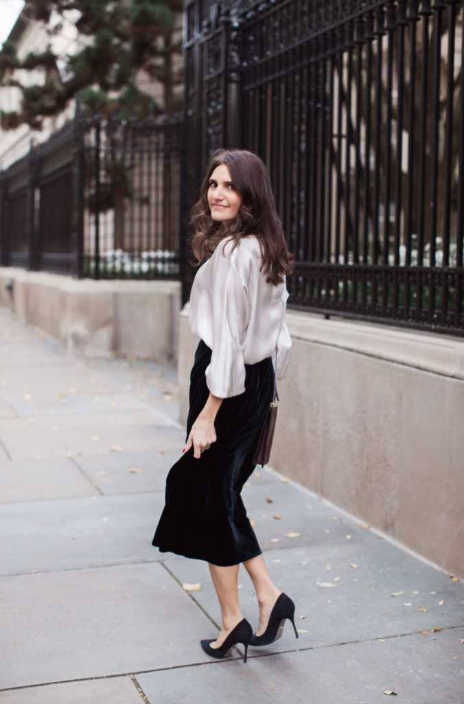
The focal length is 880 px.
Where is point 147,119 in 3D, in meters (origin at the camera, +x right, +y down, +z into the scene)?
(-1.18, -3.27, 12.33)

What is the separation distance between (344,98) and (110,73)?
16875mm

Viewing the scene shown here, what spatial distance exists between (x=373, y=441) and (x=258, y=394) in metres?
1.83

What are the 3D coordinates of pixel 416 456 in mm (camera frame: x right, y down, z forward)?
(960, 543, 4551)

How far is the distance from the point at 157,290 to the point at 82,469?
6.19m

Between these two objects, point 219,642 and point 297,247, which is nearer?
point 219,642

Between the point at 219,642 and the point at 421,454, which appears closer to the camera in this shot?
the point at 219,642

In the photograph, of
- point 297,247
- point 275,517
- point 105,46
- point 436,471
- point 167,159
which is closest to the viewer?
point 436,471

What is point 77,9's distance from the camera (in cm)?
2095

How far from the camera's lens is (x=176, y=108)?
70.8 feet

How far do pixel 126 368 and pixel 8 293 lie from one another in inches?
397

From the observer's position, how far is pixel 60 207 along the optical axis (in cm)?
1499

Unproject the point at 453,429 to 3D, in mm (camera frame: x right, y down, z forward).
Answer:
(1072, 374, 4246)

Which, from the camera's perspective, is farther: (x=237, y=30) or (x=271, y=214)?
(x=237, y=30)

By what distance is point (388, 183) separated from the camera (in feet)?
16.9

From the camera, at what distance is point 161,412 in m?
8.53

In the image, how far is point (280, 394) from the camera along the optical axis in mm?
6160

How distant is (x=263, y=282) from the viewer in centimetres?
323

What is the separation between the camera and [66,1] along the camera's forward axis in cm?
2150

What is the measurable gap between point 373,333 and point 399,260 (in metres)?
0.46

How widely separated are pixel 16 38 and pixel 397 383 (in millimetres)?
44752

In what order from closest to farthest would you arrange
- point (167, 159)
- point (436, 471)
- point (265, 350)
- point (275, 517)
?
point (265, 350), point (436, 471), point (275, 517), point (167, 159)

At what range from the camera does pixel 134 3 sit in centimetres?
2136
